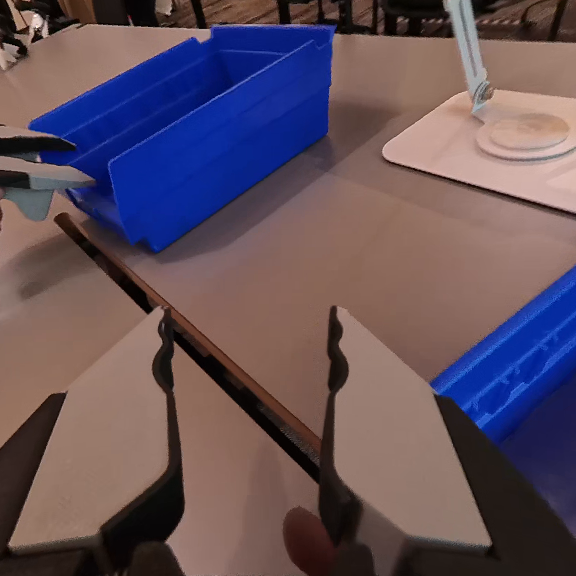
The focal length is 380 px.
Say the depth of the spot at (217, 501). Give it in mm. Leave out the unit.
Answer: 205
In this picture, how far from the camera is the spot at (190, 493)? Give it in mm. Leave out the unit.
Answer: 210
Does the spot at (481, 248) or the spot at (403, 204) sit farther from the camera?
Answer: spot at (403, 204)
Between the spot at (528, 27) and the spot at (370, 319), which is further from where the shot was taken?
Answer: spot at (528, 27)
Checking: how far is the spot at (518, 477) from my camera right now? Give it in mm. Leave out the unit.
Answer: 72
